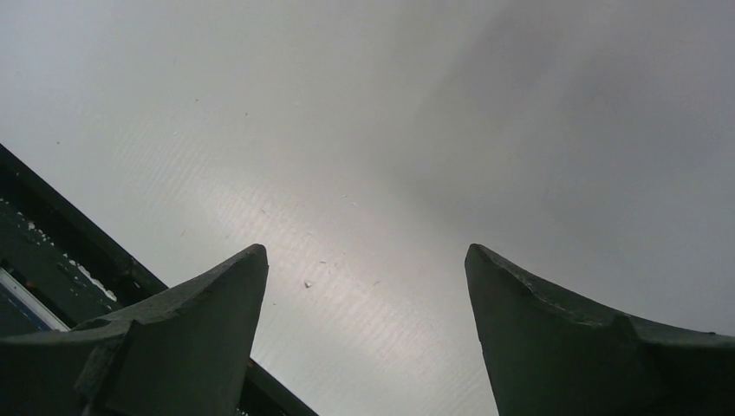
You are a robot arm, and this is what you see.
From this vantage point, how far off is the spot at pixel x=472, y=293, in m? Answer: 0.141 m
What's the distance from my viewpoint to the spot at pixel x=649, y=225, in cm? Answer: 20.1 cm
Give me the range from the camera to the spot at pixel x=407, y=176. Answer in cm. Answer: 22.4 cm
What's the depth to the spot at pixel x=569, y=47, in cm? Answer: 20.1 cm
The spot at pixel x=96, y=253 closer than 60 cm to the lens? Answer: yes
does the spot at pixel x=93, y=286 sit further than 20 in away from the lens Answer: no
